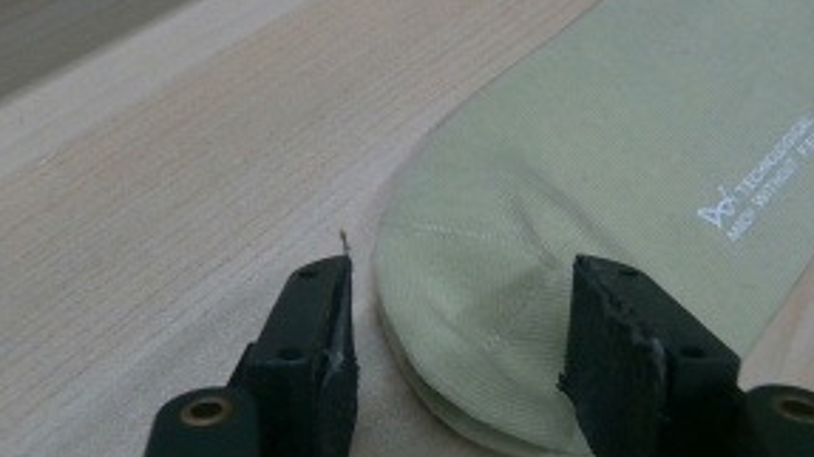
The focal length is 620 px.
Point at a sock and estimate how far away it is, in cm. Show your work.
Location: (662, 149)
Endpoints: (568, 30), (789, 288)
Span in pixels = √((789 − 568)² + (288 − 30)²) = 340 px
True span ≈ 8.0 cm
Distance from the camera = focal length × true span / span in pixels = 620 × 8.0 / 340 = 14.6 cm
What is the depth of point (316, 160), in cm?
13.1
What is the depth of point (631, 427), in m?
0.072
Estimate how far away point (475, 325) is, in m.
0.101
